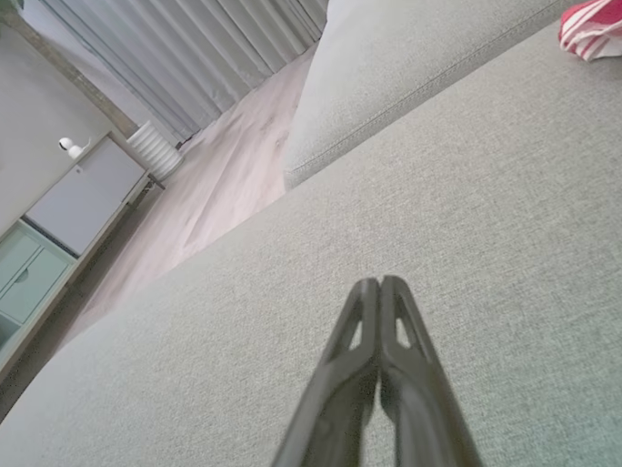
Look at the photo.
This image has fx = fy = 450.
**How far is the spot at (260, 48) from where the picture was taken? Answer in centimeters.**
370.5 cm

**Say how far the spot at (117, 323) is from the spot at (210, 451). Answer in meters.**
0.324 m

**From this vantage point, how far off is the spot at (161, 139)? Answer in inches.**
138.0 in

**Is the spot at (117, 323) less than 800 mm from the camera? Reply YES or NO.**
YES

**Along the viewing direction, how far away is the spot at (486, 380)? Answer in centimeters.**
16.6 cm

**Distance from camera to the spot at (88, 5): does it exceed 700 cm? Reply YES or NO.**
NO

